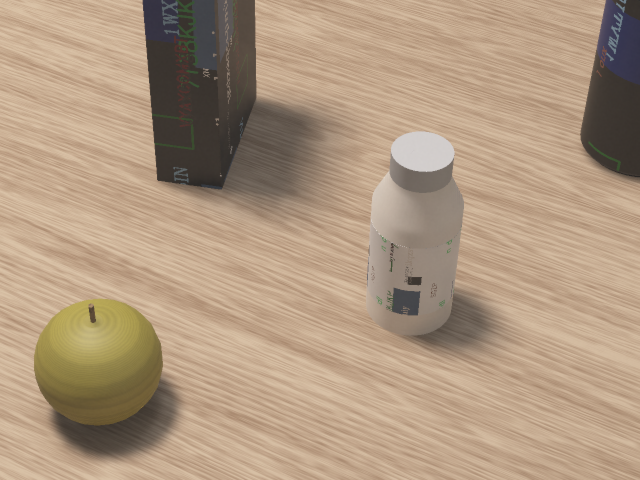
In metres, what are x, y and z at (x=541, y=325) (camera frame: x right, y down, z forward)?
(0.115, 0.044, 0.696)

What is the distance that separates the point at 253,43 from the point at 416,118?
11.0 centimetres

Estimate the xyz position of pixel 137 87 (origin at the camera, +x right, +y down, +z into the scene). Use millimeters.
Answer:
(-114, -95, 838)

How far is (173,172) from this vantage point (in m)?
0.77

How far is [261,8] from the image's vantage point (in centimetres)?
90.5

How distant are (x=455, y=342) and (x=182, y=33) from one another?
213 mm

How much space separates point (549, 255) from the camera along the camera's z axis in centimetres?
73.4

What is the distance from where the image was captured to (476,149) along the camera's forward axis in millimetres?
800

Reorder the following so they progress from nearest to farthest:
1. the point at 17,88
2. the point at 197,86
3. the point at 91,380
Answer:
the point at 91,380, the point at 197,86, the point at 17,88

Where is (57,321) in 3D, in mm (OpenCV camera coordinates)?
(-121, 38, 621)

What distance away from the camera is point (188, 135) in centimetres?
74.5

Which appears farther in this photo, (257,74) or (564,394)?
(257,74)

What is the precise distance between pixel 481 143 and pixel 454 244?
0.16m

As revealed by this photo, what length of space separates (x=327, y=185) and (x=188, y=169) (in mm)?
80

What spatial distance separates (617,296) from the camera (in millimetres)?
712

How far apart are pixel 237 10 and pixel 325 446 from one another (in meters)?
0.25

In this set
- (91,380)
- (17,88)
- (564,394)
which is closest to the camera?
(91,380)

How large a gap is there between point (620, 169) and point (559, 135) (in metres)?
0.05

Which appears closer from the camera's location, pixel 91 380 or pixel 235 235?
pixel 91 380

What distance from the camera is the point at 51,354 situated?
0.61 metres

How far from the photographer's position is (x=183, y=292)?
2.323 ft

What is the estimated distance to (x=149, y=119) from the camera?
2.674ft

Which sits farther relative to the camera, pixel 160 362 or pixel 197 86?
pixel 197 86
